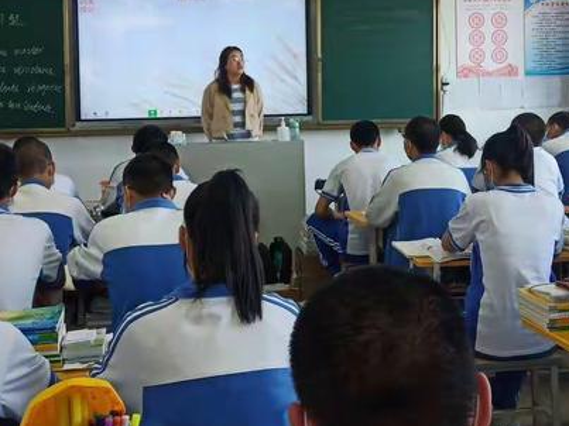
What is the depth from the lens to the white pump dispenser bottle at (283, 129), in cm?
587.7
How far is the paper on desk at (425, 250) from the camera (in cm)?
332.6
